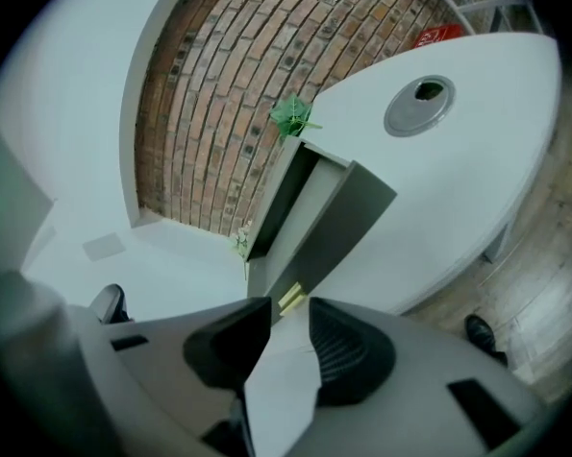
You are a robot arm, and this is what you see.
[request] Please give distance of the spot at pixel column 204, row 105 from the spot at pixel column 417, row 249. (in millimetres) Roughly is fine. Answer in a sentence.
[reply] The 3D distance between the spot at pixel column 204, row 105 and the spot at pixel column 417, row 249 comes to 709 millimetres.
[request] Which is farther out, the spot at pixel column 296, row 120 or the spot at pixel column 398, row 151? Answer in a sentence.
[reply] When the spot at pixel column 296, row 120 and the spot at pixel column 398, row 151 are compared by camera distance, the farther is the spot at pixel column 296, row 120.
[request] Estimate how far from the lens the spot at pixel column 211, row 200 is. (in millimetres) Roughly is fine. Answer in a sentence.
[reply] Measured from the camera, the spot at pixel column 211, row 200 is 668 millimetres away.
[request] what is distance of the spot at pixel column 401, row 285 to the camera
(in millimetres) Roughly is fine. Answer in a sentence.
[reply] The estimated depth of the spot at pixel column 401, row 285 from the camera is 67 millimetres.
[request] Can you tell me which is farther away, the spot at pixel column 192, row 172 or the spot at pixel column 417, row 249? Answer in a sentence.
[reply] Of the spot at pixel column 192, row 172 and the spot at pixel column 417, row 249, the more distant from the viewpoint is the spot at pixel column 192, row 172.
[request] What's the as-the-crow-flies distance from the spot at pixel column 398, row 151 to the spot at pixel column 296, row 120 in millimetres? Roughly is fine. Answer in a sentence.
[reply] The spot at pixel column 398, row 151 and the spot at pixel column 296, row 120 sit about 401 millimetres from each other.
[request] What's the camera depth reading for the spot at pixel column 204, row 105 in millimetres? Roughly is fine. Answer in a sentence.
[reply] In camera coordinates, the spot at pixel column 204, row 105 has a depth of 409 millimetres.
